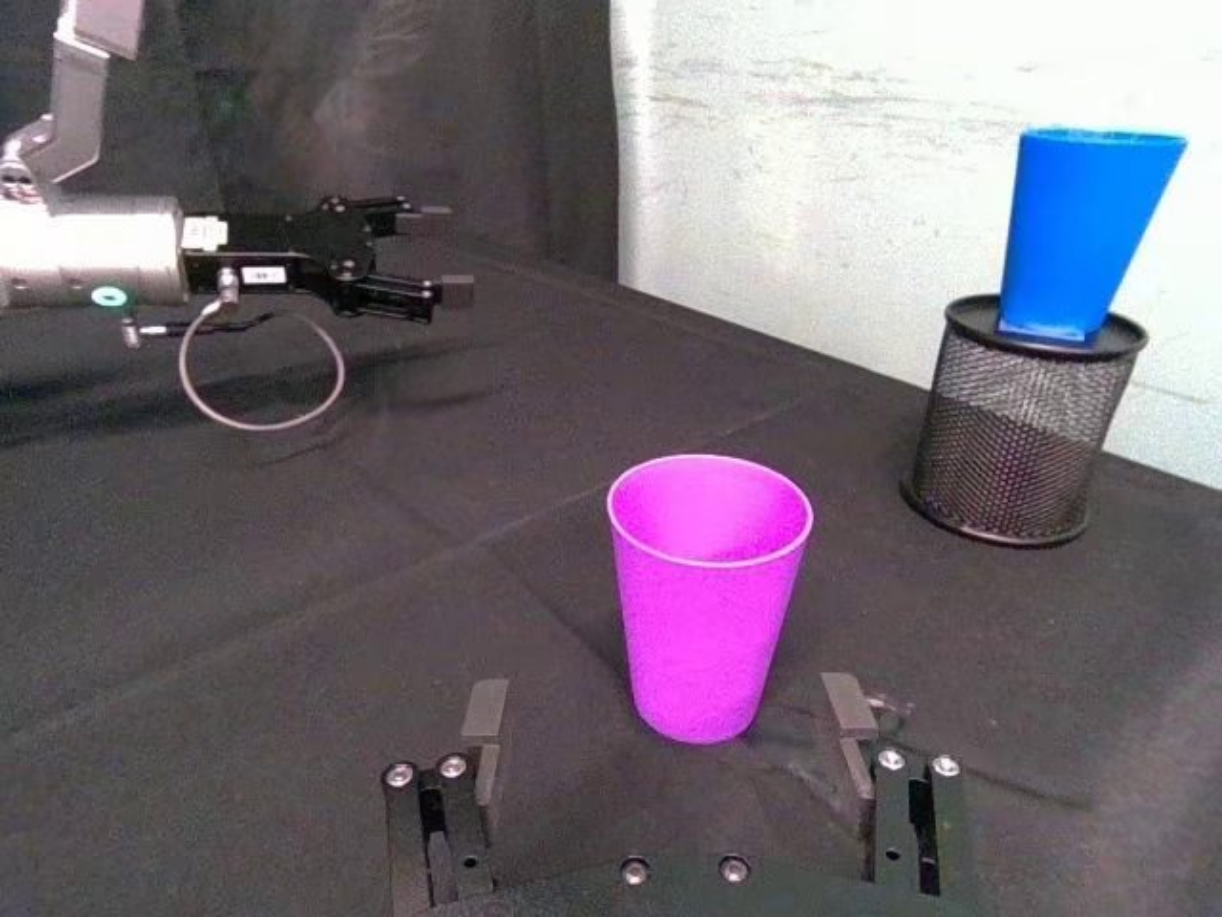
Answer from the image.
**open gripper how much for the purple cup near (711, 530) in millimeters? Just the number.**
51

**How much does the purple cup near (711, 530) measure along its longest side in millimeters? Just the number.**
96

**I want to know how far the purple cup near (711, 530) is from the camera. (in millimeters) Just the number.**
268

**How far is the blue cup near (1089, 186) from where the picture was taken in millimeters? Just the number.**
302

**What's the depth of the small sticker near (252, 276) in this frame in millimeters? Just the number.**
400

